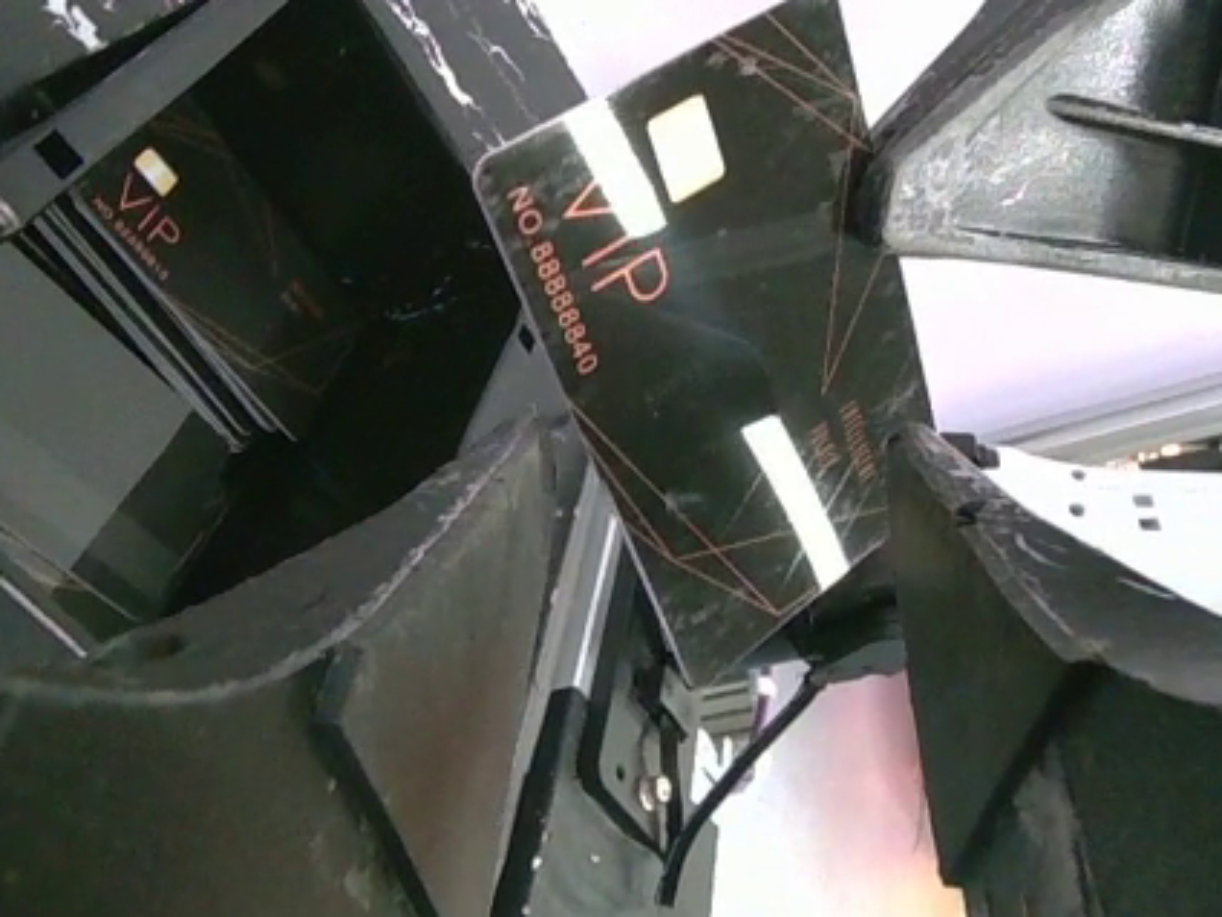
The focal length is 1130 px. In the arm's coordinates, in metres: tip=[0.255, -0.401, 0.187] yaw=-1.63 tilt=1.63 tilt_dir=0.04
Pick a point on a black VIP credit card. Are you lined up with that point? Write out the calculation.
Black VIP credit card: pixel (733, 338)
Spot straight below the gripper: (713, 450)
Gap right in the image ≈ -0.010 m
Gap up in the image ≈ 0.009 m
Image right, in the arm's axes = (cos(yaw), sin(yaw)) = (cos(-1.63), sin(-1.63)) = (-0.059, -0.998)
Image up, in the arm's axes = (-sin(yaw), cos(yaw)) = (0.998, -0.059)
Move = gap right * image right + gap up * image up = -0.010 * (-0.059, -0.998) + 0.009 * (0.998, -0.059) = (0.010, 0.009) m
Goal = tip + move = (0.255, -0.401) + (0.010, 0.009) = (0.265, -0.392) m
Length of the move = sqrt(0.010^2 + 0.009^2) = 0.013 m
Lined up (within 0.02 m)? 0.013 < 0.02, so yes
